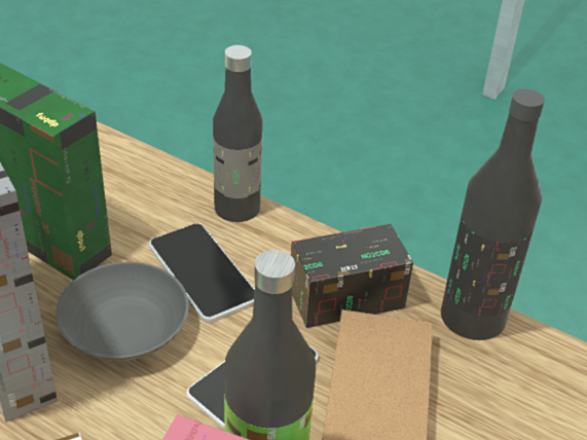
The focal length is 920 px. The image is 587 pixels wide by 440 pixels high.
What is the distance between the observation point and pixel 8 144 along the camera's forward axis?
100.6 centimetres

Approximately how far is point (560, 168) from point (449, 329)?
1.93 meters

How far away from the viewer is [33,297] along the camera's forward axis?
2.774ft

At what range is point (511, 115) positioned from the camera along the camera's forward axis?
0.88m

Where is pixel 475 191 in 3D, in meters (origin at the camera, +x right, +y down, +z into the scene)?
(0.184, -0.029, 0.933)

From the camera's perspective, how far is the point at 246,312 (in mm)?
1057

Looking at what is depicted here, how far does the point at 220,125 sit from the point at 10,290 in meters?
0.36

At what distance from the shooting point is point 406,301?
108.1 centimetres

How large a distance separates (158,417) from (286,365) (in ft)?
0.88

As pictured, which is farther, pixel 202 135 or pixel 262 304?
pixel 202 135

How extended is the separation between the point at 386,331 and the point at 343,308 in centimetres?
5.9

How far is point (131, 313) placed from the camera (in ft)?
3.42

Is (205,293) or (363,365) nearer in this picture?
(363,365)

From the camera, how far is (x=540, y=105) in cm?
86.3

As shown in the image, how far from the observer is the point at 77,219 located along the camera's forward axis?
3.387 feet

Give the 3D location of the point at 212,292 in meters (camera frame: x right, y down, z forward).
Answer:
(-0.094, 0.084, 1.067)

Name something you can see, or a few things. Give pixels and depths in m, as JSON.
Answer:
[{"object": "box", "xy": [350, 273], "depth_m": 1.004}, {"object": "bowl", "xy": [121, 310], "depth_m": 1.044}, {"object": "bottle", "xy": [270, 369], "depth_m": 0.724}]
